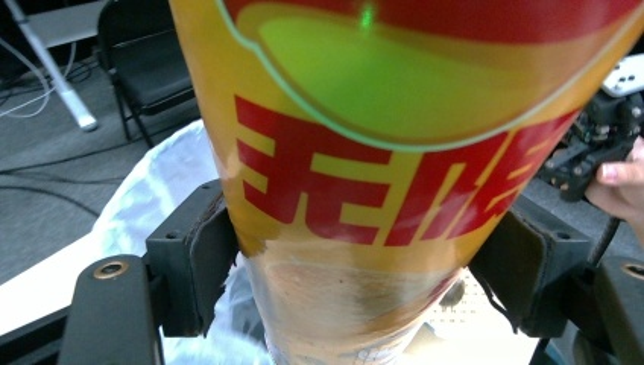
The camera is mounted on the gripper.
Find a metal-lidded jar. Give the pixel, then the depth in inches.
No metal-lidded jar in view
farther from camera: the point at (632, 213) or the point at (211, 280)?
point at (632, 213)
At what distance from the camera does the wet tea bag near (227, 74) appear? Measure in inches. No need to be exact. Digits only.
Not in view
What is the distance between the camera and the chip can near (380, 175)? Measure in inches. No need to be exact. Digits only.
2
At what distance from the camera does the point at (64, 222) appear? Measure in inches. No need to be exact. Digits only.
51
